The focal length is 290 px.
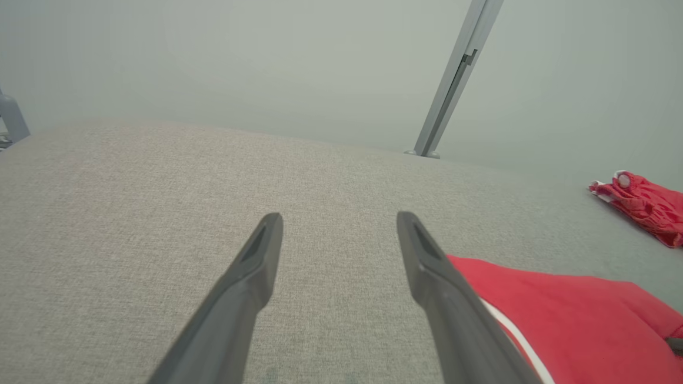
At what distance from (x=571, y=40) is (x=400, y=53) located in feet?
1.311

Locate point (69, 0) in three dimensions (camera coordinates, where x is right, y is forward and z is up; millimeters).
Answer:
(-500, 513, 352)

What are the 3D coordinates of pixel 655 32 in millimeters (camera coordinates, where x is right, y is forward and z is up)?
(734, 625, 376)

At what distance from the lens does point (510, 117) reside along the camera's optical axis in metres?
0.741

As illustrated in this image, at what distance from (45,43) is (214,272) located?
0.694 metres

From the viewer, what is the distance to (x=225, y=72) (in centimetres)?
61.6

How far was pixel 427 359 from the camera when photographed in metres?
0.183

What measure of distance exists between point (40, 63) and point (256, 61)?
1.428 feet

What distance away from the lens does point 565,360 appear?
20.0 centimetres

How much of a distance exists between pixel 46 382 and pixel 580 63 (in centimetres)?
98.4

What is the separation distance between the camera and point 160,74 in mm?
604

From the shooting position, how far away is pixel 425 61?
0.638 m

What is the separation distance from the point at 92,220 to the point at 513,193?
1.550 feet

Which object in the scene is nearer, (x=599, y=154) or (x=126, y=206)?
(x=126, y=206)

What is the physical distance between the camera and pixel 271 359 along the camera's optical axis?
16.7 centimetres

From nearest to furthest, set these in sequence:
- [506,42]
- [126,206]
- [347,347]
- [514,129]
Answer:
1. [347,347]
2. [126,206]
3. [506,42]
4. [514,129]

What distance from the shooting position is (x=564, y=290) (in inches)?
9.88

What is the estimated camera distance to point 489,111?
73.0 centimetres

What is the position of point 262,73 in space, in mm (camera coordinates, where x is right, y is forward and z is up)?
(-167, 622, 253)

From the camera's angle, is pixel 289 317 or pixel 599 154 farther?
pixel 599 154

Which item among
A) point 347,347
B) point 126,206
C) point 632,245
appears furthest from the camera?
point 632,245

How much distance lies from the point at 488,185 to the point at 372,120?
37.2cm

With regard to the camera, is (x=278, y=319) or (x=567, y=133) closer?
(x=278, y=319)
